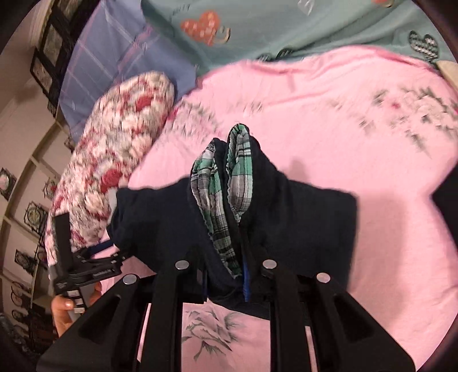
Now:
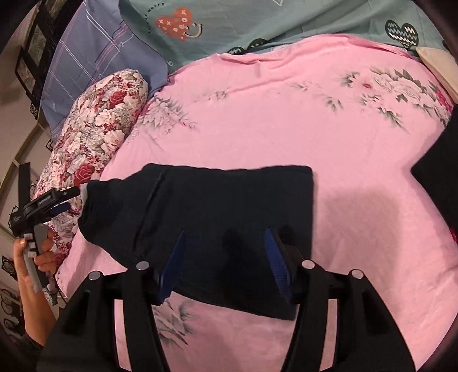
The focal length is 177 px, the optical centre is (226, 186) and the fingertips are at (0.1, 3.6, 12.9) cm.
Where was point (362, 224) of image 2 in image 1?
[386, 245]
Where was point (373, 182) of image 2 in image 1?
[397, 207]
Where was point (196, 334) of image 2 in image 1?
[241, 342]
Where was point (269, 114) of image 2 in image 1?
[307, 132]
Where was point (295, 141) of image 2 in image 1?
[332, 163]
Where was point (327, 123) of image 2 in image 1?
[360, 145]
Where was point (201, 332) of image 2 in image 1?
[246, 340]
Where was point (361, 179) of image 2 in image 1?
[388, 203]
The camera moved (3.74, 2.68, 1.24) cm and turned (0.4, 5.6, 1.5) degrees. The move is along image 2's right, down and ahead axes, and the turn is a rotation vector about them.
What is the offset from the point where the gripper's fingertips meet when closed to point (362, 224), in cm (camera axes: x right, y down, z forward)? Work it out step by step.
Same point in image 1: (386, 245)
Lens distortion: too large to triangulate
Estimated depth ≈ 13.3 cm
Right of the camera ≈ 13.4 cm
Down from the camera ≈ 3.7 cm
From the fingertips = (right, down, depth) − fingertips = (13.4, 3.7, 13.3) − (0.1, 3.6, 12.9) = (13.3, 0.1, 0.4) cm
Between the fingers? no
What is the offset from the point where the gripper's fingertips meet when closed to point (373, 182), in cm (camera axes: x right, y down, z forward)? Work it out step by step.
Same point in image 1: (397, 207)
Lens distortion: too large to triangulate
Estimated depth ≈ 14.8 cm
Right of the camera ≈ 16.5 cm
Down from the camera ≈ -0.5 cm
From the fingertips = (right, down, depth) − fingertips = (16.5, -0.5, 14.8) − (0.1, 3.6, 12.9) = (16.4, -4.1, 1.9) cm
Between the fingers? no
